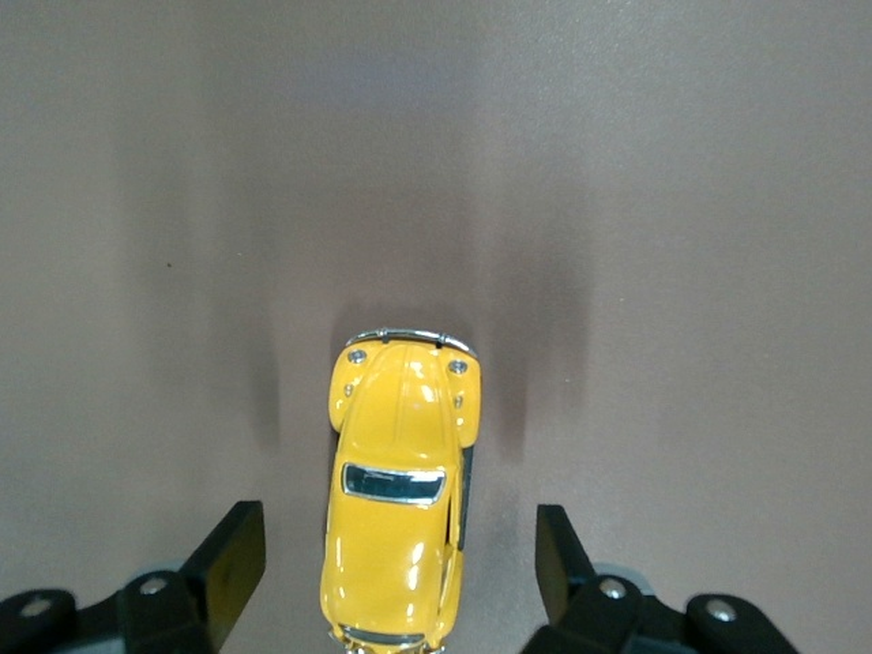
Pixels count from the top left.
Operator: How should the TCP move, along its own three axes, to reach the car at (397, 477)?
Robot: Approximately 0.1 centimeters left, 1.9 centimeters up and 1.3 centimeters back.
